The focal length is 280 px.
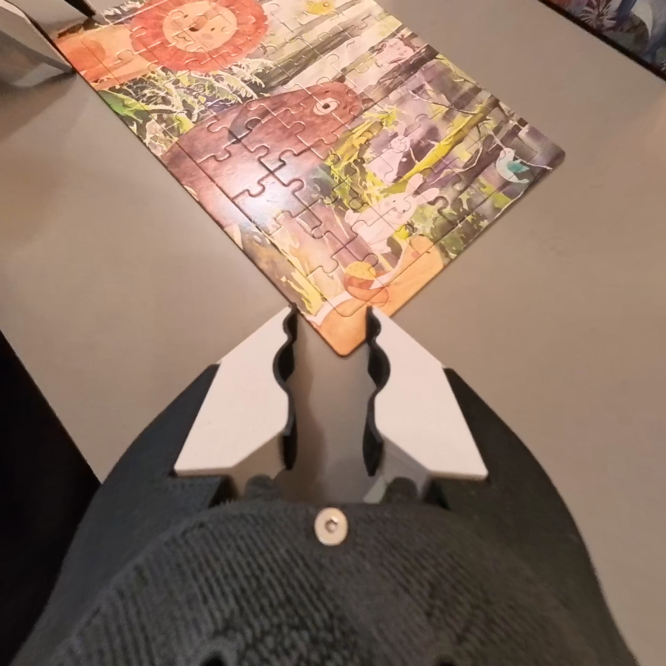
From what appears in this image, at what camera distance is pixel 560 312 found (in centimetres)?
16.5

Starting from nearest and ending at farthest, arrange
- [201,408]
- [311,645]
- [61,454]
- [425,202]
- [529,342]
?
[311,645] → [201,408] → [61,454] → [529,342] → [425,202]

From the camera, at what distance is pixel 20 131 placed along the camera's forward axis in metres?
0.173

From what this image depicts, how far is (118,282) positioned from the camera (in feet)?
0.502

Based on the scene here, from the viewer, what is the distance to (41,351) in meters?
0.141

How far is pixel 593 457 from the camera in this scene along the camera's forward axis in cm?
14.5

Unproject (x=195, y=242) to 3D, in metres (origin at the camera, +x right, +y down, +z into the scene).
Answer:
(-0.080, -0.052, 0.162)

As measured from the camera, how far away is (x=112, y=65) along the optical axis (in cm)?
19.1

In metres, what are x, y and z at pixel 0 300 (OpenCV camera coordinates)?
(-0.174, -0.017, 0.146)

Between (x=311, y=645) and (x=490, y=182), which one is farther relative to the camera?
(x=490, y=182)

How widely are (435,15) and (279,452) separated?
34.1cm

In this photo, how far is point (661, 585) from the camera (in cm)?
13.1

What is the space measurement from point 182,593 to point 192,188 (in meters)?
0.192

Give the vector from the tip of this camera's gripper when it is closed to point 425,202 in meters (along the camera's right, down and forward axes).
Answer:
(0.059, -0.069, 0.027)

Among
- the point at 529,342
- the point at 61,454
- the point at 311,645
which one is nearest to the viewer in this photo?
the point at 311,645

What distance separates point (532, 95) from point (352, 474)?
29.4 centimetres

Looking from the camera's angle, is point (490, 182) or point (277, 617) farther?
point (490, 182)

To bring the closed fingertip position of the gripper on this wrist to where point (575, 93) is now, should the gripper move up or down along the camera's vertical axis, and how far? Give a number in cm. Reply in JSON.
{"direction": "up", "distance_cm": 16.8}

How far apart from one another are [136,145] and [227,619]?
0.236 meters

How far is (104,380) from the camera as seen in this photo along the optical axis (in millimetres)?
140

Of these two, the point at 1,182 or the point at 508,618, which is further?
the point at 1,182

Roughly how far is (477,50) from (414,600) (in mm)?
331

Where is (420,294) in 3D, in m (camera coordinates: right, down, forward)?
(0.051, -0.022, 0.162)

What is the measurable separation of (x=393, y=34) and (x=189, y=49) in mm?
153

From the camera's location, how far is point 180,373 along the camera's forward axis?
143 millimetres

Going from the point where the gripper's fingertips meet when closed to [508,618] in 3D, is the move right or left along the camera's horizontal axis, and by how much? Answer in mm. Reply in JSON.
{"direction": "right", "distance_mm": 25}

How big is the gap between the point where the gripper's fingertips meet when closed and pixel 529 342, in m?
0.113
